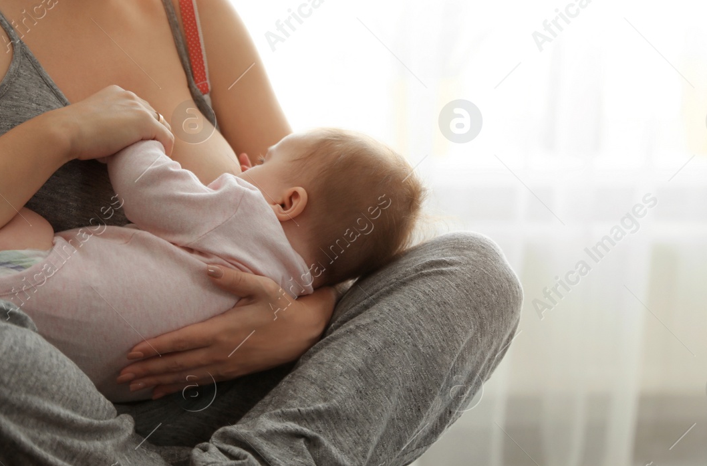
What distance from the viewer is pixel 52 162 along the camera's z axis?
34.7 inches

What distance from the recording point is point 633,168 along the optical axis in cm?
210

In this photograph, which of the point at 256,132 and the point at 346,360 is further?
the point at 256,132

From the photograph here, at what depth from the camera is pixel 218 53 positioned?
120 cm

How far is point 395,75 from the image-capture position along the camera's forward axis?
6.37 ft

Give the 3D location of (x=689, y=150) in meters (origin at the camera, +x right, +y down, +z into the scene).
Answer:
(0.84, -0.21, 2.12)

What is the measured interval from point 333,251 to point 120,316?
0.92 feet

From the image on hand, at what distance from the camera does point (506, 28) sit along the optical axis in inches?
77.5

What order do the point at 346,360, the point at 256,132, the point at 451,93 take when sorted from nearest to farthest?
the point at 346,360 < the point at 256,132 < the point at 451,93

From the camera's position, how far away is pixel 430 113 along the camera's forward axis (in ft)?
6.39

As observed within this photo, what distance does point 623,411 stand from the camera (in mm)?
2087

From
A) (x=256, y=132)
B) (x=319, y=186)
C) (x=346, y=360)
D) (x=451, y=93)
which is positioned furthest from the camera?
(x=451, y=93)

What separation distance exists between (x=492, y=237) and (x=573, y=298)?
254mm

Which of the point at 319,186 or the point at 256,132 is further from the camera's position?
the point at 256,132

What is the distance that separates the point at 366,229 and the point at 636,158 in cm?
131

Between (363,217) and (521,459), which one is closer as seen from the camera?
(363,217)

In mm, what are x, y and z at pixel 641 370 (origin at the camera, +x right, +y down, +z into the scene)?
(747, 357, 2170)

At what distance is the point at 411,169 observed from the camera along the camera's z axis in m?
1.05

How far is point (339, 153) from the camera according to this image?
3.29 feet

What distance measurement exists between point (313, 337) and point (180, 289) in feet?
0.53

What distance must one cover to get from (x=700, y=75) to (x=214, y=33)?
1373 mm

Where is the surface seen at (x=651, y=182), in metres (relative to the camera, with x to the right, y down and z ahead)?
(0.73, -0.12, 2.07)

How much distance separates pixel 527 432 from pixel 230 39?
1.34m
